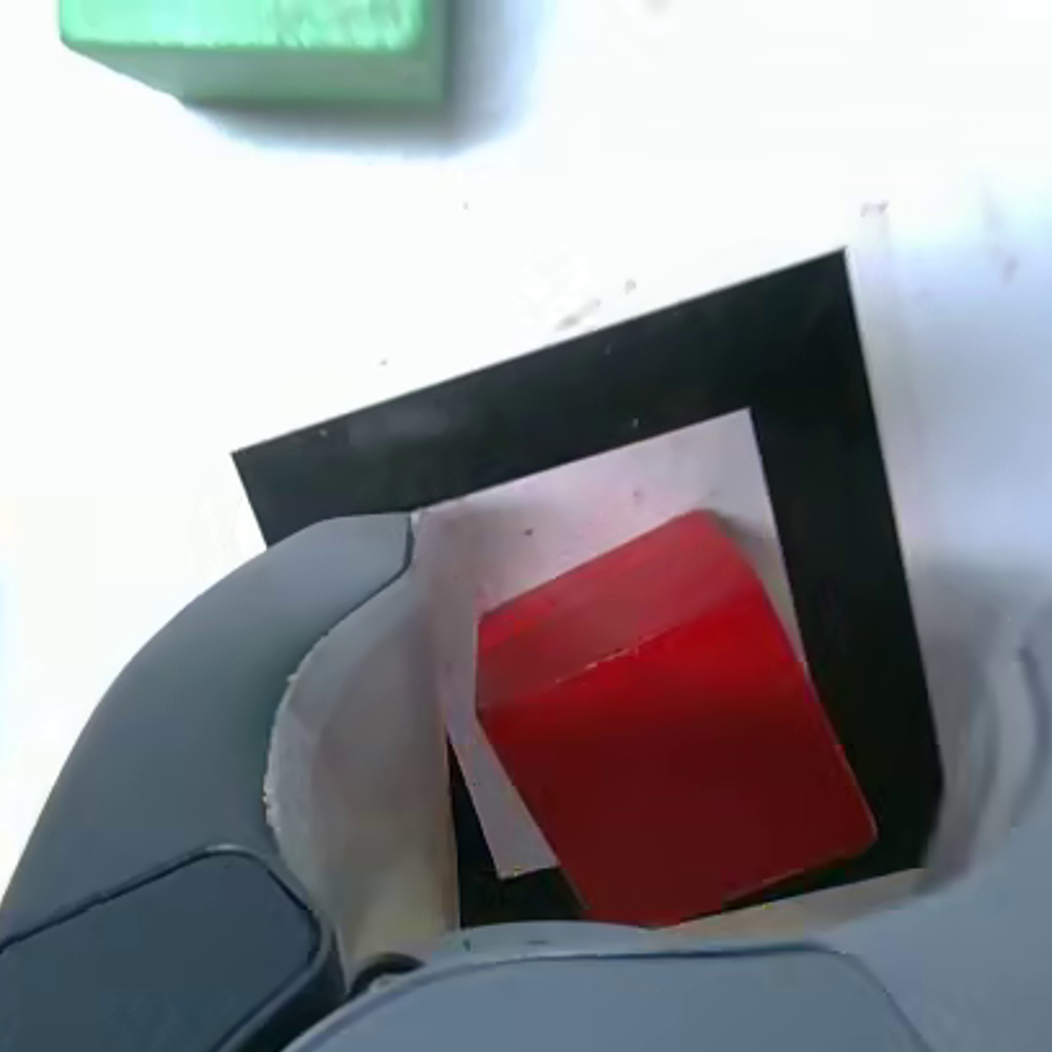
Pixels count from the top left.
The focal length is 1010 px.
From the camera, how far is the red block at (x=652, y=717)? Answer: Close to 12.6 cm.
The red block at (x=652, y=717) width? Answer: That'd be about 3.8 cm.
